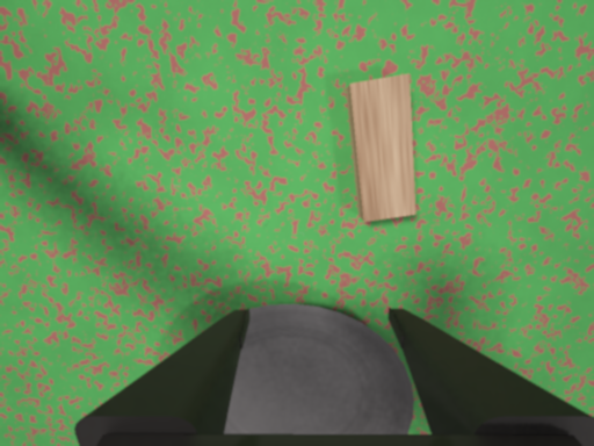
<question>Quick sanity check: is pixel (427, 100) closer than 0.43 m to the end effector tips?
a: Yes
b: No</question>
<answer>a</answer>
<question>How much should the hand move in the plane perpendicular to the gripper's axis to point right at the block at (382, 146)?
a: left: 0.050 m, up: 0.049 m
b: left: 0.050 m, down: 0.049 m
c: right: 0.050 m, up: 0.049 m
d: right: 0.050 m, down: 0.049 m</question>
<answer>c</answer>
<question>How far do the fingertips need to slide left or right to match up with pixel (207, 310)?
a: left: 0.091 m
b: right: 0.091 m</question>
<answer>a</answer>
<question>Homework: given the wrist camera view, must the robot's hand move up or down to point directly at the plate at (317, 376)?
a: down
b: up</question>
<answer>a</answer>
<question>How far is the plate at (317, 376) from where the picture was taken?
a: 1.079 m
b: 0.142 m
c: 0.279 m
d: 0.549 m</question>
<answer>c</answer>
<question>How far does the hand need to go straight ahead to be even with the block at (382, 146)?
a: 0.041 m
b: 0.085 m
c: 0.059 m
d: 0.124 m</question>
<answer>d</answer>
